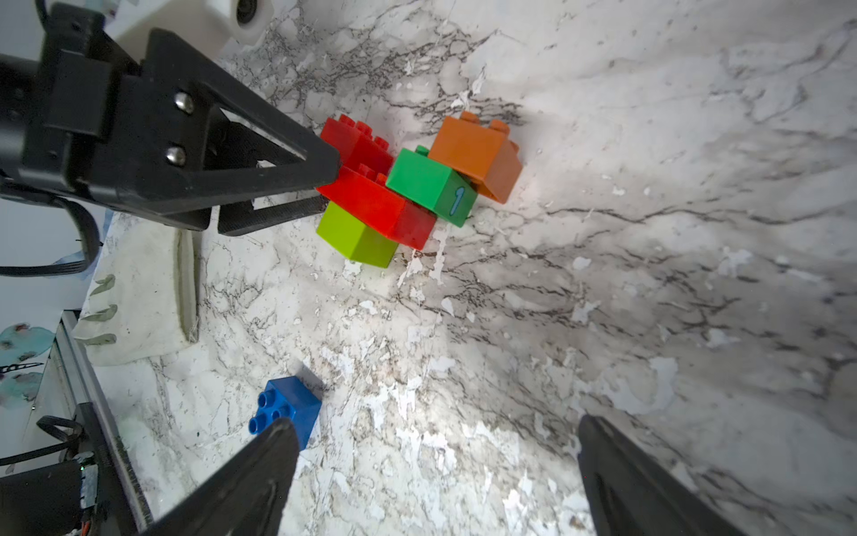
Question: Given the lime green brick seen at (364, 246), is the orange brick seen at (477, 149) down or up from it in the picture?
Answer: up

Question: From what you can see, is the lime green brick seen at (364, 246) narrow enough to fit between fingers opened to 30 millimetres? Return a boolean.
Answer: true

